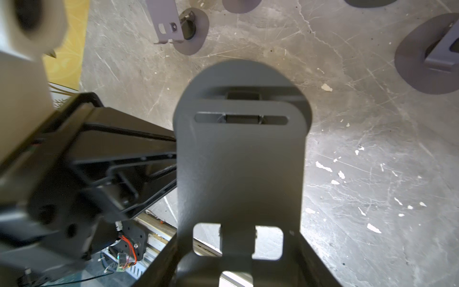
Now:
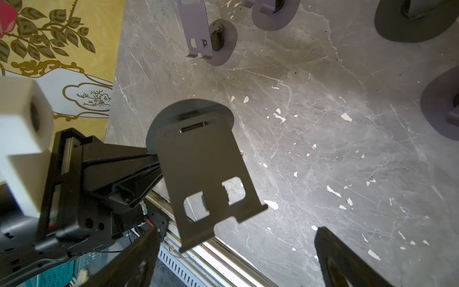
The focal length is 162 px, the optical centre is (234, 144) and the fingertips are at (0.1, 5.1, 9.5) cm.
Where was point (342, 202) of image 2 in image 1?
[334, 177]
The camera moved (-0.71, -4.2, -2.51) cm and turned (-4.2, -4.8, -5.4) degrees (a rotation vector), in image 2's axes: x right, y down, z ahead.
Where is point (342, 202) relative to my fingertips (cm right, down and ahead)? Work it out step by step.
Match in image 1: (334, 177)
Lens distortion: small
Without the rotation = (334, 177) rotated by (4.2, 4.8, 5.4) degrees = (349, 177)
Shift in y = 177 - 202 = -25 px
Pixels from centre = 177 - 144 = 33 px
Depth = (focal length * move down - pixels from centre * move ahead) / shift = (162 * (-4.2) - 33 * (-2.51)) / (-25) = (-680.4 - (-82.83)) / (-25) = -597.57 / (-25) = 23.9 cm
Right of the camera ≈ 16.0 cm
Down from the camera ≈ 8.0 cm
From the fingertips = (right, down, depth) - fingertips = (16.0, 8.0, 23.9) - (0.1, 5.1, 9.5) = (15.9, 2.9, 14.4) cm
Between the fingers? no
